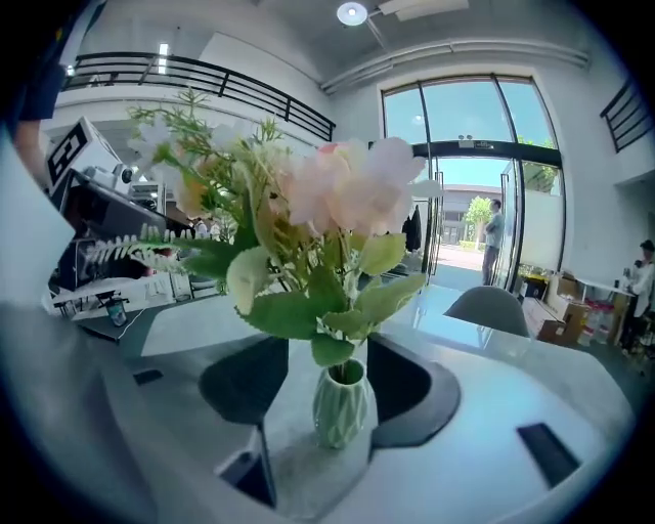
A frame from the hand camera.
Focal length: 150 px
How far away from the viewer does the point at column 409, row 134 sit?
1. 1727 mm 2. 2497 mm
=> 2
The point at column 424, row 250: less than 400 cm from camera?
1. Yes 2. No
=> 1
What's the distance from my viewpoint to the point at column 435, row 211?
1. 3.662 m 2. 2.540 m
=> 2
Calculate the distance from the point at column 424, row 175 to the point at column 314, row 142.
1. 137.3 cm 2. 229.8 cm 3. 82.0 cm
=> 2
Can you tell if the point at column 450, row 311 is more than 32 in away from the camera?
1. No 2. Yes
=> 1
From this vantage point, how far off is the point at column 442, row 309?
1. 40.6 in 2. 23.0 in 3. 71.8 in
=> 3
